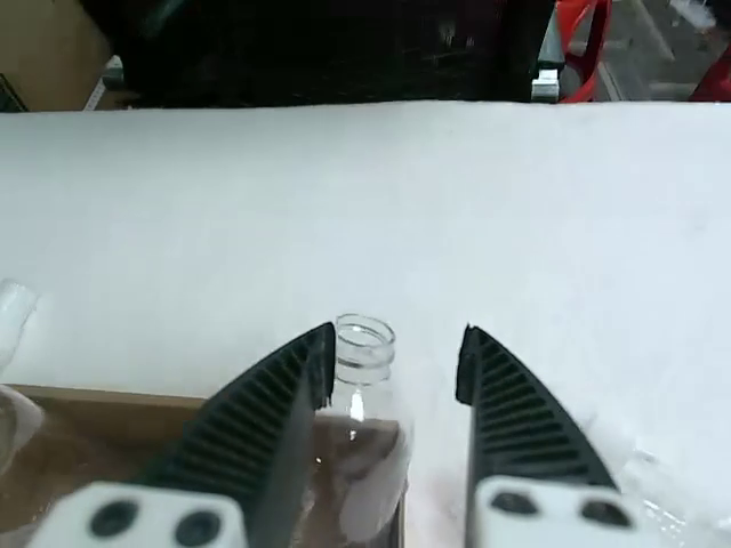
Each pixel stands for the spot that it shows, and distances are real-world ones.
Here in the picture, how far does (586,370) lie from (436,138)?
191mm

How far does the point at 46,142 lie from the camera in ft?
1.245

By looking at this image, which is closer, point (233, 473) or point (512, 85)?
point (233, 473)

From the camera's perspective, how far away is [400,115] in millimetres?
379

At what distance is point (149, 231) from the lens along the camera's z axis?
0.316m

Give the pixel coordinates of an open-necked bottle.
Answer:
[366, 344]

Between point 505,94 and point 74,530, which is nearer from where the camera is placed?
point 74,530

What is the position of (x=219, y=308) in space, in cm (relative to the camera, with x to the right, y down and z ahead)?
(-8.4, 1.9, 27.7)

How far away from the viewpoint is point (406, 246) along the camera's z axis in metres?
0.299

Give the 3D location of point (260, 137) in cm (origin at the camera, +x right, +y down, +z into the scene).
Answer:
(-8.3, -9.8, 37.1)

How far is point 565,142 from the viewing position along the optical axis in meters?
0.351

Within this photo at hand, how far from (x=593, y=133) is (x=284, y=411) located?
0.328 m

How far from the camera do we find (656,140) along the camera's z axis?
1.138 ft

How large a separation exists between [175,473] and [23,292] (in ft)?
0.873

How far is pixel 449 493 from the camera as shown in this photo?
0.694 ft

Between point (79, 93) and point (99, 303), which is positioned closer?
point (99, 303)

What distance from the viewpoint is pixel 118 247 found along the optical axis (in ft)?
1.015

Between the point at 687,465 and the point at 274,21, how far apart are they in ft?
1.440
